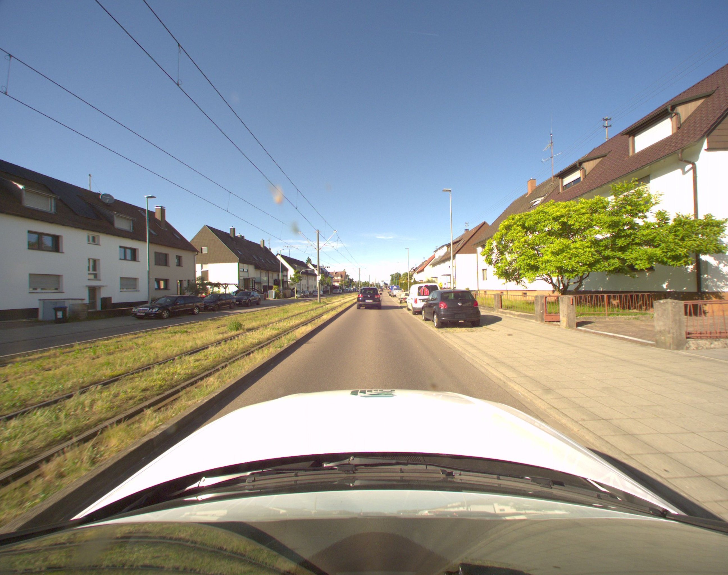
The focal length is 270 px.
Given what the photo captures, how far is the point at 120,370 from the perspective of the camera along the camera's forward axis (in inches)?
209

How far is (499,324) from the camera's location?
10.1m

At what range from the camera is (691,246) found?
27.1 feet

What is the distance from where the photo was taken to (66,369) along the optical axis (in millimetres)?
5529

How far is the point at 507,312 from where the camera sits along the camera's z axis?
1248 cm

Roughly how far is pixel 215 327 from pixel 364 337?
6980 millimetres

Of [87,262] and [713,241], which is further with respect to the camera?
[87,262]

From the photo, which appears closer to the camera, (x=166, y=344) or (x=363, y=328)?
(x=166, y=344)

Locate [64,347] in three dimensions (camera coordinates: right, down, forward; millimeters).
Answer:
(-9686, 1930, 8649)

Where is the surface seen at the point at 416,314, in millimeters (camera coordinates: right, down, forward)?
(2781, 1626, 16026)

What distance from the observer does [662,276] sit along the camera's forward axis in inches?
446

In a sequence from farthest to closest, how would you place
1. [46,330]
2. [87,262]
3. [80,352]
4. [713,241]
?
[87,262] → [46,330] → [713,241] → [80,352]

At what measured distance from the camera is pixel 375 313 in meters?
16.9

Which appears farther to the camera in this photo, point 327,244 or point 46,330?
point 327,244

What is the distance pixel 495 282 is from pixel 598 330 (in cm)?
2030

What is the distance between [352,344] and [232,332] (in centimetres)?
515

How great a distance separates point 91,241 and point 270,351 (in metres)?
26.2

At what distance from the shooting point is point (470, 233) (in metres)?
43.6

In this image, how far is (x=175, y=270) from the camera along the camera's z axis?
3103 centimetres

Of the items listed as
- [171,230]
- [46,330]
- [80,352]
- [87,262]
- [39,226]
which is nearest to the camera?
[80,352]

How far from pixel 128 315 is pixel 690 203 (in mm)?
30121

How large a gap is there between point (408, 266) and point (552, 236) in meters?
38.1

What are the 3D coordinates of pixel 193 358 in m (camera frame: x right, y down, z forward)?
(-4.01, 1.63, 6.23)
